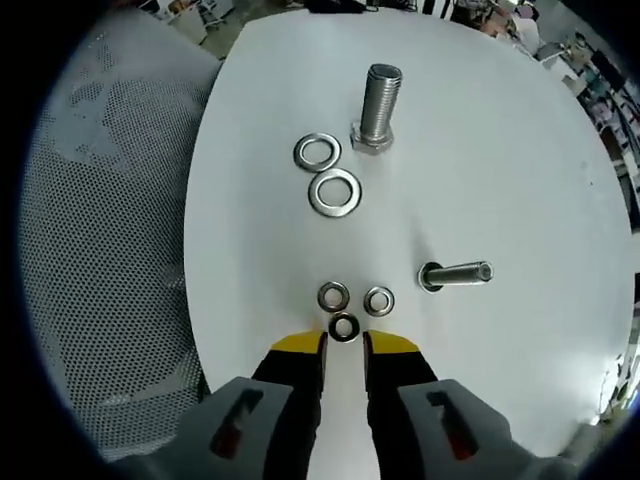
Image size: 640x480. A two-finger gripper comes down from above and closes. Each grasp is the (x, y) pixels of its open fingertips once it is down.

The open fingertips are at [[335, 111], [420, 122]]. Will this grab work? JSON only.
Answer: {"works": true}

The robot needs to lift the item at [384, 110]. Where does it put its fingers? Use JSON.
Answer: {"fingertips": [[348, 90], [408, 129]]}

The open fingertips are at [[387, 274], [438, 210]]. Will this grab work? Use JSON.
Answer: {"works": false, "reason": "misses"}

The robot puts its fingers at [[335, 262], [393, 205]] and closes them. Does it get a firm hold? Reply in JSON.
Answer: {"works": false, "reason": "misses"}

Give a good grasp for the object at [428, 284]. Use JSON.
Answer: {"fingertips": [[441, 260], [463, 292]]}

